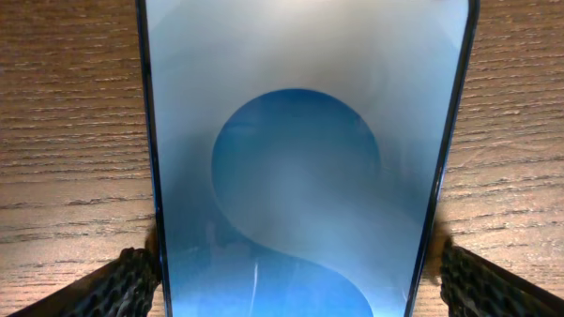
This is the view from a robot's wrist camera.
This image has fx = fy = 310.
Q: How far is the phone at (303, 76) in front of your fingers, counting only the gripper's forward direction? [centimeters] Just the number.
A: 0.7
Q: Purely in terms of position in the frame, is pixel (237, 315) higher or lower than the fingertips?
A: lower
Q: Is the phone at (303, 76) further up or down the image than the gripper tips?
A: up
